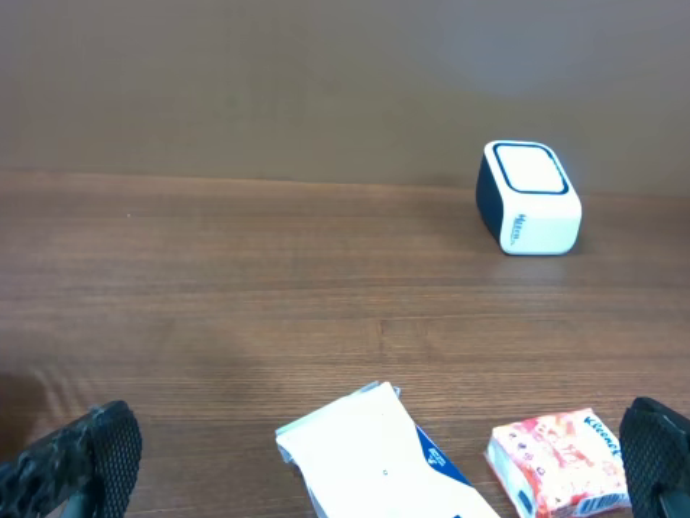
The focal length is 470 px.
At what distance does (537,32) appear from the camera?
1.742 ft

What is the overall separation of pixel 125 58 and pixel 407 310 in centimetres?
42.0

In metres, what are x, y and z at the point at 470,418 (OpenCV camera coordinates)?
(0.085, 0.107, 0.308)

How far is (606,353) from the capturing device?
366mm

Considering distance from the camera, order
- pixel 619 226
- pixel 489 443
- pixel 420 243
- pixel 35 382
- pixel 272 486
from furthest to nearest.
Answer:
pixel 619 226 → pixel 420 243 → pixel 35 382 → pixel 489 443 → pixel 272 486

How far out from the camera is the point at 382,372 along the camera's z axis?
342 millimetres

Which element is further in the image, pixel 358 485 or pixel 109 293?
pixel 109 293

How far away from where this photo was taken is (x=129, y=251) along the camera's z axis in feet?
1.518

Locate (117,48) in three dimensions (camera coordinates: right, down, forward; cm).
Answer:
(-24.7, -23.0, 53.2)

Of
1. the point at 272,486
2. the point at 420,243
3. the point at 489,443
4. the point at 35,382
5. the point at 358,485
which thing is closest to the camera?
the point at 358,485

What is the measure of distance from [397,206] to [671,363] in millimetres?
332

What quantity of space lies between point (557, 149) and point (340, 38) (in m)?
0.318

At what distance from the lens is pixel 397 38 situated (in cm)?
53.2

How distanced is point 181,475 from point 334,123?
0.434 metres

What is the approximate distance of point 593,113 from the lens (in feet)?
1.922

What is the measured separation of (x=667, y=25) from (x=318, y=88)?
42.5 centimetres

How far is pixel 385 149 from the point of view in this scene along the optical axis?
60.4 cm

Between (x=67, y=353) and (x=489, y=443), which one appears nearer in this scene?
(x=489, y=443)

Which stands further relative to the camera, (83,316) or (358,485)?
(83,316)

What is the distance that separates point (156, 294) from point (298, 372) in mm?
152

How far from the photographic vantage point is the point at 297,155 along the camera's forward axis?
605 mm

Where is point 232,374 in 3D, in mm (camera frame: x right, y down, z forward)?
(-78, 80, 334)

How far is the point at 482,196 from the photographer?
537 mm
